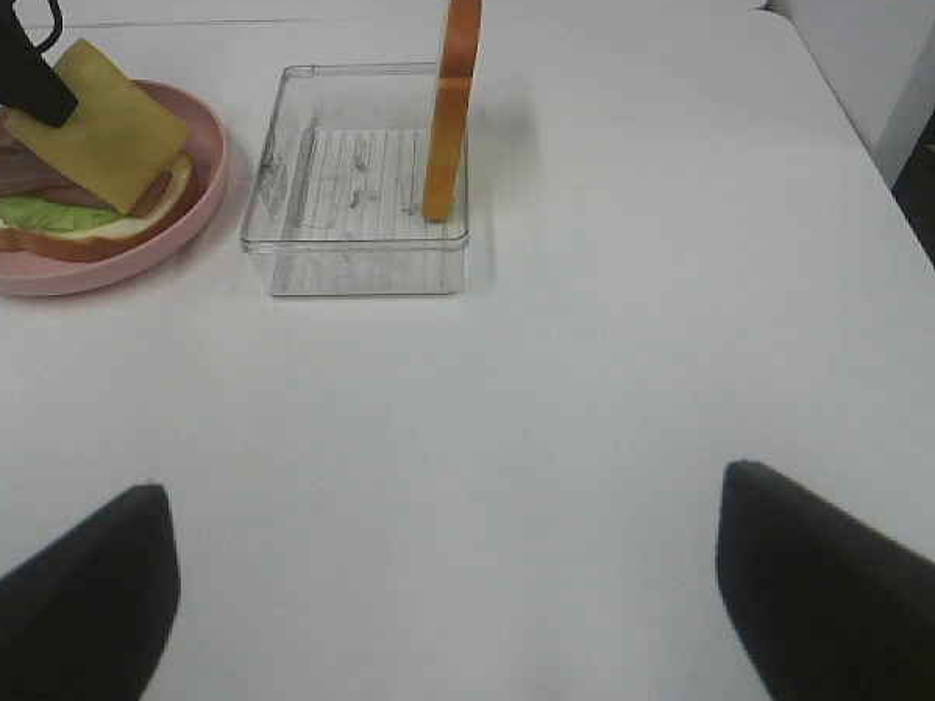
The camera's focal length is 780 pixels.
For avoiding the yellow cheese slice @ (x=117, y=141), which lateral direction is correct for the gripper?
right

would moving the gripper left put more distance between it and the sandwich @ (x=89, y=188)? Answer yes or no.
no

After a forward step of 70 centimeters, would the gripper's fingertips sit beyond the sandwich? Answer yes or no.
yes

